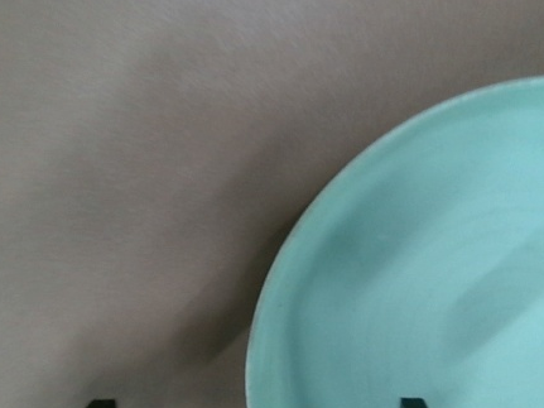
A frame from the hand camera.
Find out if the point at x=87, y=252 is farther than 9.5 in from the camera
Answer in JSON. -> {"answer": false}
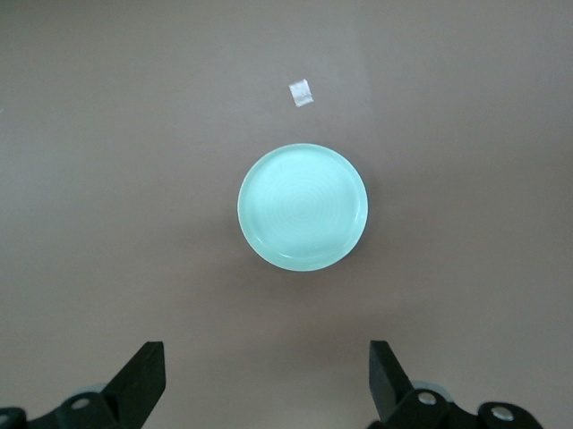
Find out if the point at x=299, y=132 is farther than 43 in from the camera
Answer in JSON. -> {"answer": false}
